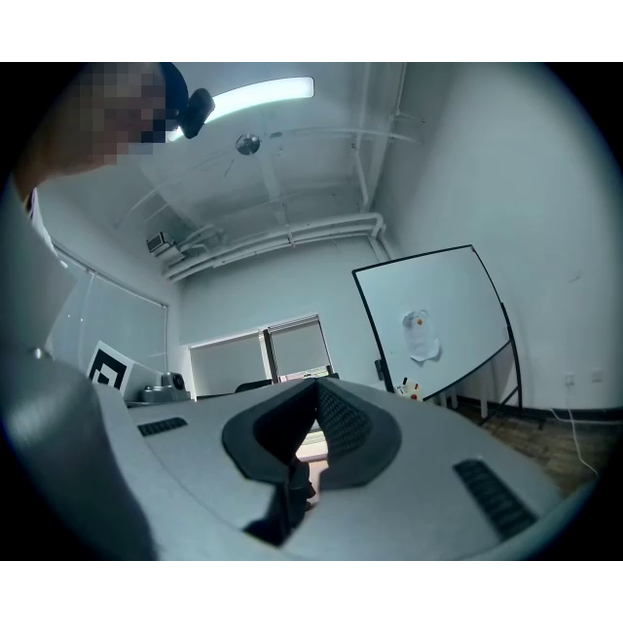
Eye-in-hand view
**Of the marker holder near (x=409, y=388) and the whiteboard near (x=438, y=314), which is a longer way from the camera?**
the whiteboard

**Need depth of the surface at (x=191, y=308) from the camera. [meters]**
1.98 meters

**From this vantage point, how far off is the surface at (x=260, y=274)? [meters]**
2.04 meters

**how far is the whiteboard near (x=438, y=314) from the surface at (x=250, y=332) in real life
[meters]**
2.03 meters

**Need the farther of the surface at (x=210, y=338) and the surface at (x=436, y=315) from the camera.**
the surface at (x=210, y=338)

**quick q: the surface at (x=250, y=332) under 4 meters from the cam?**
yes

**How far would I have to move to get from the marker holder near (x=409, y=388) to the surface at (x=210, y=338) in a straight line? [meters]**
2.31 meters

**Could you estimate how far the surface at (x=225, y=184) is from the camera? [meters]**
1.55 meters

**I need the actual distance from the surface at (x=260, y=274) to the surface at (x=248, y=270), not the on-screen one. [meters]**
0.24 meters

